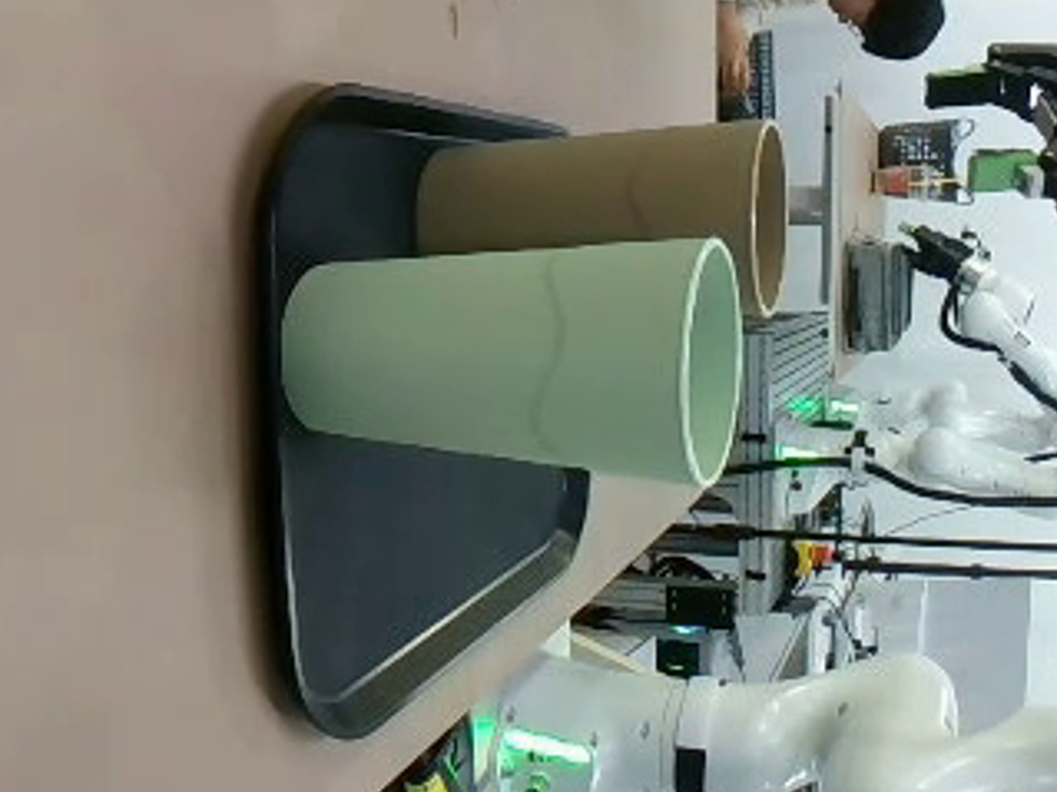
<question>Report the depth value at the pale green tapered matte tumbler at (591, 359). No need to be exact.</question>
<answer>Approximately 37 cm</answer>
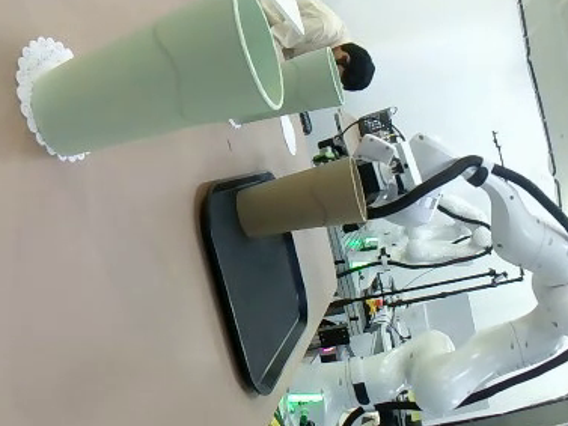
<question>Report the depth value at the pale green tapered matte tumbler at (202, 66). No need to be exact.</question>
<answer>Approximately 29 cm</answer>
